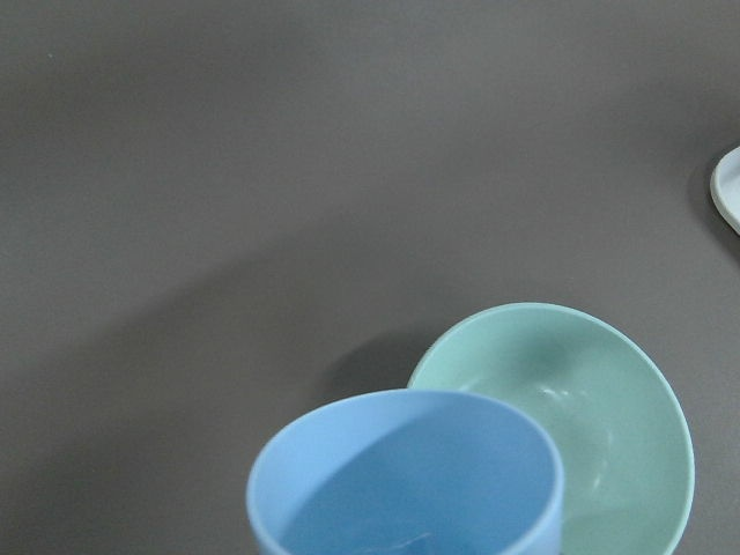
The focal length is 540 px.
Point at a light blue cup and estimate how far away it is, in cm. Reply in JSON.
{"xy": [399, 471], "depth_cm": 16.9}
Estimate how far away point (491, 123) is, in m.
0.372
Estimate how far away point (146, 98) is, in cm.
36.7
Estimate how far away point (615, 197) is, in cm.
35.6
